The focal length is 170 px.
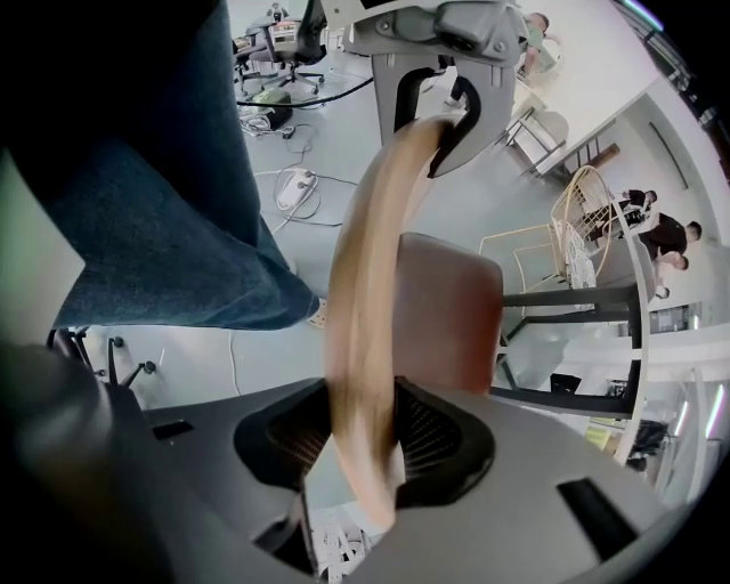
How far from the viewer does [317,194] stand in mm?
808

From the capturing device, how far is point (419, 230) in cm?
86.7

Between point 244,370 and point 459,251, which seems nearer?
point 459,251

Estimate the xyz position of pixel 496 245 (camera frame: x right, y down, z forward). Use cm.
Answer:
(84.9, -29.9, 94.1)

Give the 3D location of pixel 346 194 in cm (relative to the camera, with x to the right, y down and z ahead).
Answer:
(-10.4, -51.5, 83.5)

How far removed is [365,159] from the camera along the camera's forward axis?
902 mm

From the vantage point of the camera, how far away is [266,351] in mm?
637

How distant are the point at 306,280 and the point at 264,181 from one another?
63.8cm

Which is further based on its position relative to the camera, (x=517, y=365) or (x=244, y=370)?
(x=517, y=365)

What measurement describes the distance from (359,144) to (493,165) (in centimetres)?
122.8

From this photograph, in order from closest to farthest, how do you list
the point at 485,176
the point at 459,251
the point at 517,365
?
the point at 459,251 → the point at 517,365 → the point at 485,176

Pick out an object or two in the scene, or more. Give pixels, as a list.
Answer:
- rail [366,308]
- seat [445,313]

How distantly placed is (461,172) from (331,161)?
36.61 inches

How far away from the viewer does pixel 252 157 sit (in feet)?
2.631

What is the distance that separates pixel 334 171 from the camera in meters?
0.850

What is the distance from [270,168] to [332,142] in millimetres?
427

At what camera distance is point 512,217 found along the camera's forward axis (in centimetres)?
103.2

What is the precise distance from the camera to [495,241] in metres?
0.948
